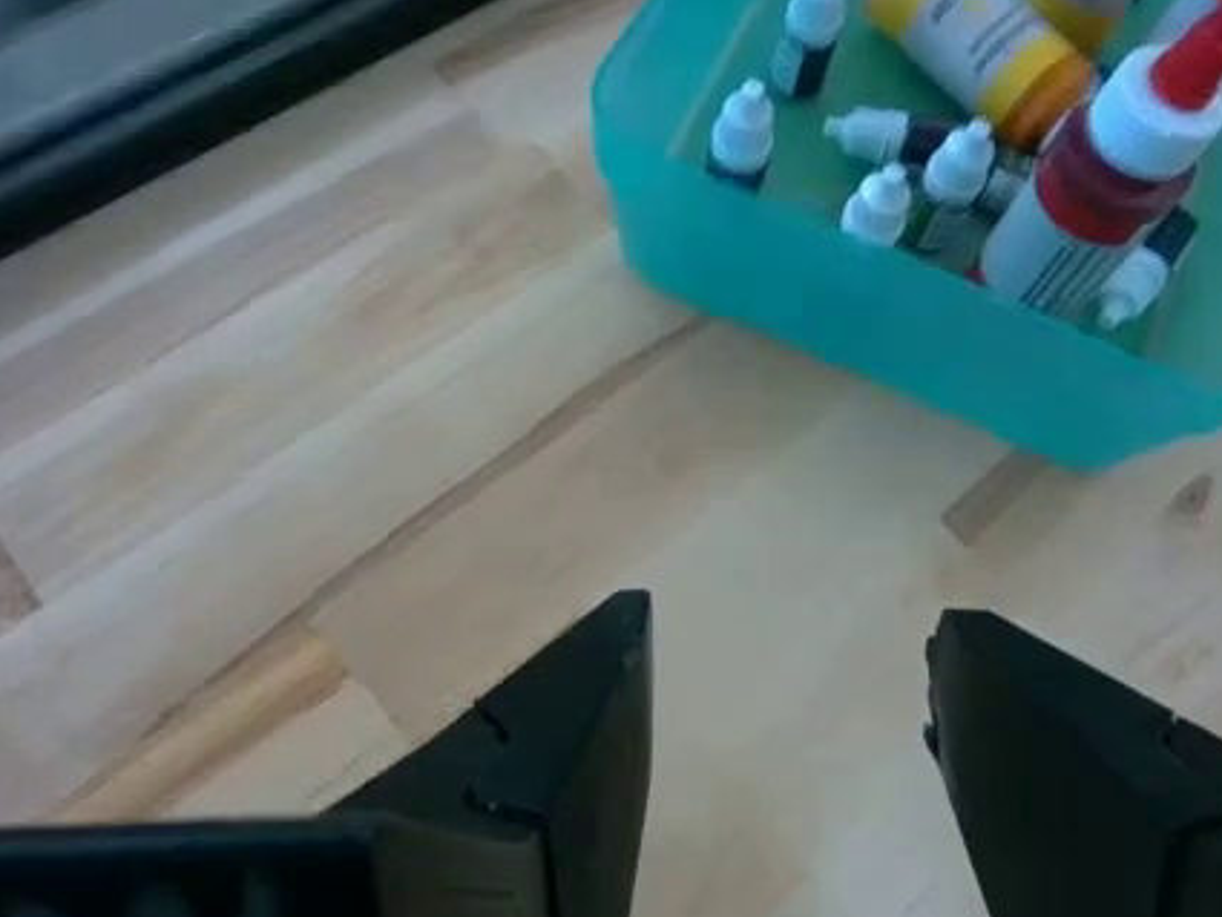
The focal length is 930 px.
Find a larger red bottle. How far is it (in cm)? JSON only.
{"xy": [1117, 168], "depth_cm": 21.8}
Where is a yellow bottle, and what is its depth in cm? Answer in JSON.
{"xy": [944, 7], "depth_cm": 30.2}
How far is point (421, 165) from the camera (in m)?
0.293
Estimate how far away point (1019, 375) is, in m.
0.242
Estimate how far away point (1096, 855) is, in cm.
7.2
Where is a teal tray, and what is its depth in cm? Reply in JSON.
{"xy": [1085, 395], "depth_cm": 23.8}
